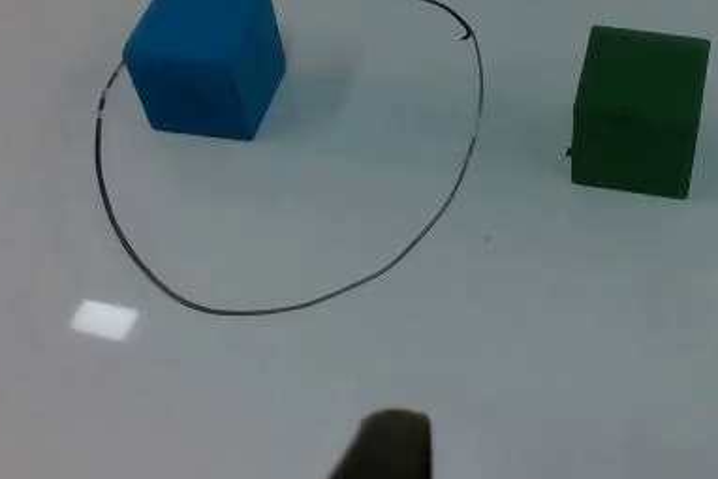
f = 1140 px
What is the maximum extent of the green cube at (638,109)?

2.6 inches.

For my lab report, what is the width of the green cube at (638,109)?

1.9 inches.

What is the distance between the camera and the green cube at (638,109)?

17.5 inches.

